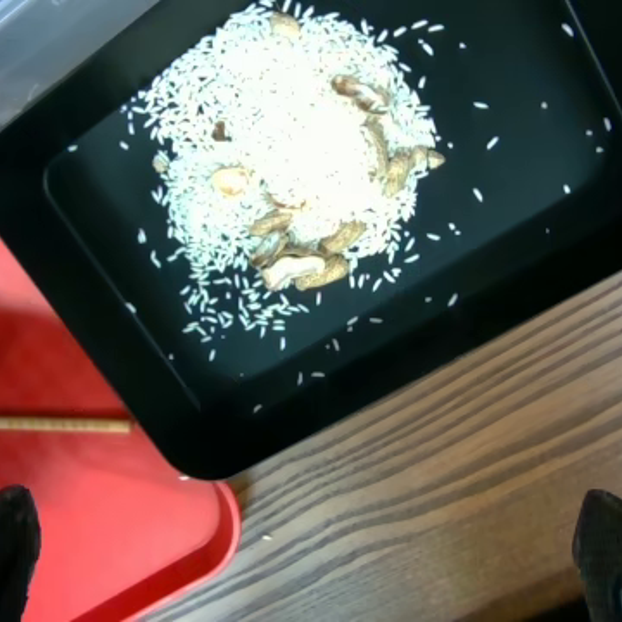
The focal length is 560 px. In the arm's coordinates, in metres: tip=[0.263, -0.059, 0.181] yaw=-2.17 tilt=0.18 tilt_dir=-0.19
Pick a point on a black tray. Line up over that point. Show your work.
Black tray: pixel (546, 241)
Going straight down, the gripper lands at: (335, 283)
Error right in the picture ≈ 0.098 m
Error up in the picture ≈ 0.023 m
Picture right, in the arm's axes = (cos(yaw), sin(yaw)) = (cos(-2.17), sin(-2.17)) = (-0.564, -0.826)
Picture up, in the arm's axes = (-sin(yaw), cos(yaw)) = (0.826, -0.564)
Move = error right × picture right + error up × picture up = 0.098 × (-0.564, -0.826) + 0.023 × (0.826, -0.564) = (-0.036, -0.094) m
New position = tip + move = (0.263, -0.059) + (-0.036, -0.094) = (0.227, -0.153) m
Length of the move = √((-0.036)² + (-0.094)²) = 0.101 m
Already lined up (within 0.02 m)? 0.101 ≥ 0.02, so no
